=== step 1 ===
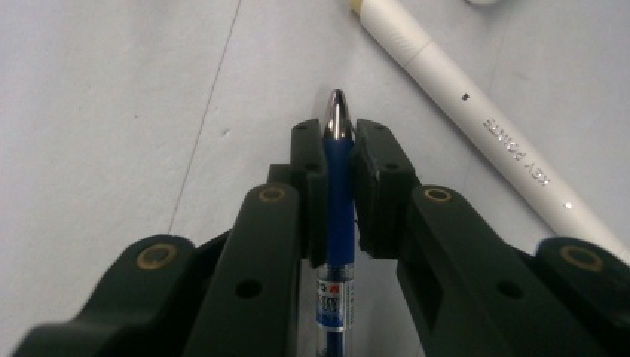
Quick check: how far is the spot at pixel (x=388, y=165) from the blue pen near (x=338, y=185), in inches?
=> 0.7
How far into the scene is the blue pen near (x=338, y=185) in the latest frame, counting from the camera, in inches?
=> 3.6
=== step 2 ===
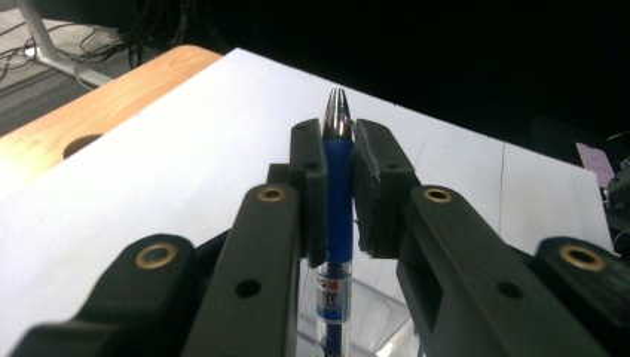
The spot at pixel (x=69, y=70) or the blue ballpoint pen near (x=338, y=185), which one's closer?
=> blue ballpoint pen near (x=338, y=185)
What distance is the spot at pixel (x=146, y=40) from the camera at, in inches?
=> 58.9
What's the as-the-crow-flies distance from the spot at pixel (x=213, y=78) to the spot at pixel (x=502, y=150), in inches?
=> 15.0
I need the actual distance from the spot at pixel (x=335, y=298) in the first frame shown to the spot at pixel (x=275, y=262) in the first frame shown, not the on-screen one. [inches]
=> 1.7
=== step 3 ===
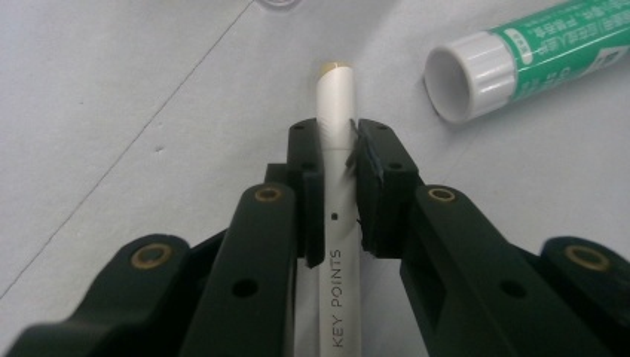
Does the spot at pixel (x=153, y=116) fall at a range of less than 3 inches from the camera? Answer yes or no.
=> No
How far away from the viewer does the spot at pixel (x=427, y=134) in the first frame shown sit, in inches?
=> 4.4
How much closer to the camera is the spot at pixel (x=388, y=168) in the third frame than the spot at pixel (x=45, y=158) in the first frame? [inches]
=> 1.2
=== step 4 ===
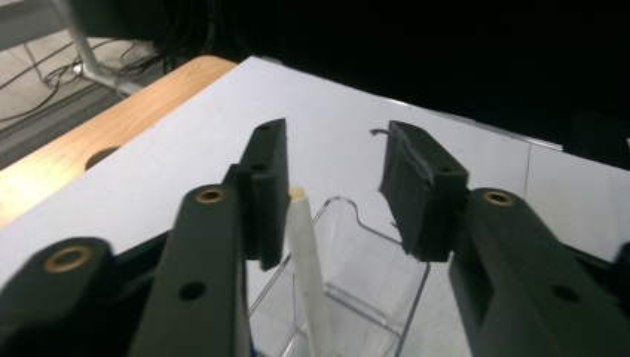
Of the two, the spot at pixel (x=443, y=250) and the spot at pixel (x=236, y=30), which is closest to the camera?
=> spot at pixel (x=443, y=250)
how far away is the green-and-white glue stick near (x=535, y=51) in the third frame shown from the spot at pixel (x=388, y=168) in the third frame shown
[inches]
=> 2.4
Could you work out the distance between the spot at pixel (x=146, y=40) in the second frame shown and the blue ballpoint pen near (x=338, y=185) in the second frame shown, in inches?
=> 68.3
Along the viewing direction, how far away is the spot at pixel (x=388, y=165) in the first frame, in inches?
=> 3.1
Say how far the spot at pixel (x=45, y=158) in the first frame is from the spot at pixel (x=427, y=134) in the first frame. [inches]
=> 5.0
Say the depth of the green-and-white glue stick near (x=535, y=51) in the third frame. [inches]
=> 3.6
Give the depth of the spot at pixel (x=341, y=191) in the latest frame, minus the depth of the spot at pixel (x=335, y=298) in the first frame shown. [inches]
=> 8.7
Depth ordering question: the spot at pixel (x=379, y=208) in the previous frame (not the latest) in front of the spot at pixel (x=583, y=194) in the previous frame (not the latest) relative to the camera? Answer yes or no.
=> Yes
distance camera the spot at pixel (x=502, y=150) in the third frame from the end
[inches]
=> 15.7
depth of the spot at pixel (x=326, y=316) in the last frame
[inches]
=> 6.2
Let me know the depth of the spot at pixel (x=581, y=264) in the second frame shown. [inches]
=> 2.5
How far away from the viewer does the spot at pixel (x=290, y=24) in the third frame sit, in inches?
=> 4.4
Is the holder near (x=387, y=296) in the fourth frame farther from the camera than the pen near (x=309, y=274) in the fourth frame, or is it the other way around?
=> holder
